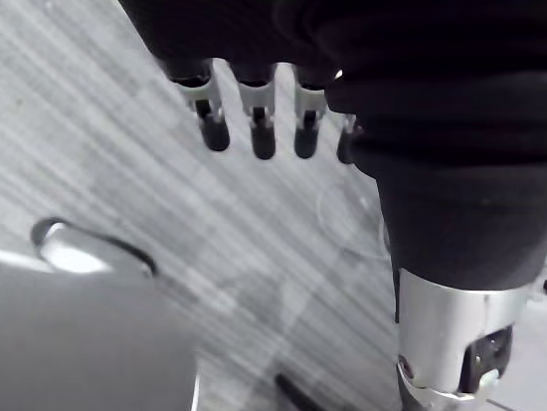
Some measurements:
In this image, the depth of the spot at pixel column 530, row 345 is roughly 75cm.
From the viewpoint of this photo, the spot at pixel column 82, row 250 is 56cm away.
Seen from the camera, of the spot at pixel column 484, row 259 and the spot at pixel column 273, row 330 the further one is the spot at pixel column 273, row 330.
